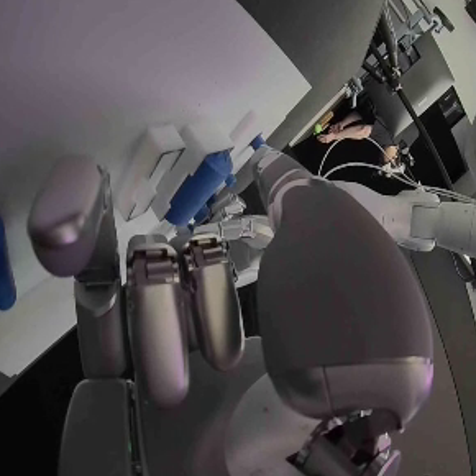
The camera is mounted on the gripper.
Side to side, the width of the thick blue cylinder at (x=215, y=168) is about 2 centimeters.
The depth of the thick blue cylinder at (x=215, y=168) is 14 centimeters.
